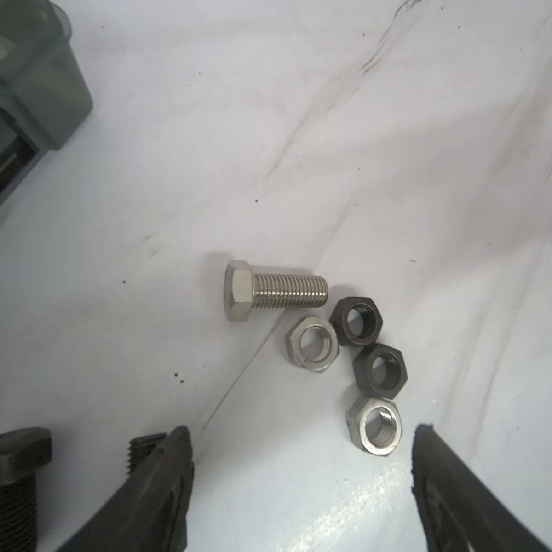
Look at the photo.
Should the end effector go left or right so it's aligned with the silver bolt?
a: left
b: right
a
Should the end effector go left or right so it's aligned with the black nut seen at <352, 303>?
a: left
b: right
b
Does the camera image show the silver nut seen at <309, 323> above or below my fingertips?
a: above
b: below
a
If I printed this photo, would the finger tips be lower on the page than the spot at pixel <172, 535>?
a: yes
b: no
b
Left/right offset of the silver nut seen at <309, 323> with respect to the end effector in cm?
Right 0.4 cm.
